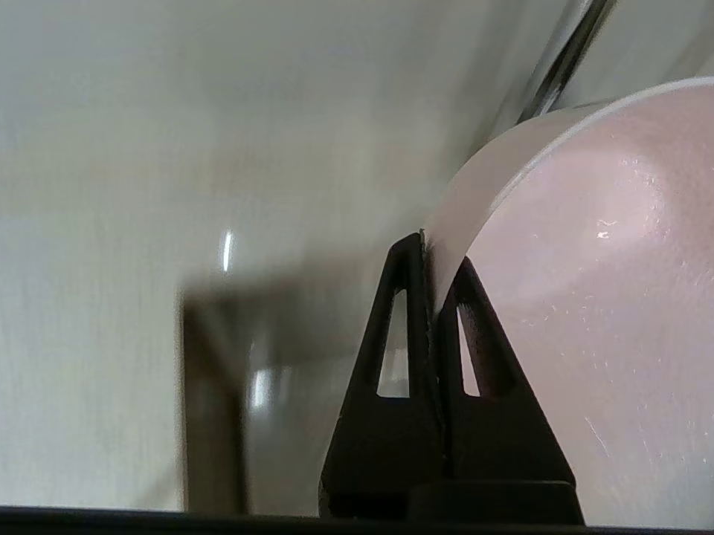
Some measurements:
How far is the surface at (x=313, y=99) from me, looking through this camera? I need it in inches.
16.7 inches

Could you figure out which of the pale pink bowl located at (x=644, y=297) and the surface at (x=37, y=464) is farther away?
The surface at (x=37, y=464)

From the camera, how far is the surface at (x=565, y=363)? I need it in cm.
16.6 centimeters

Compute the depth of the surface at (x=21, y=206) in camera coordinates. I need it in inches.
15.4 inches

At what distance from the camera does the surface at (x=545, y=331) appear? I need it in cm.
16.9 centimeters

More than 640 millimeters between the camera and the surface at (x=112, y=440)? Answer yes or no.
No

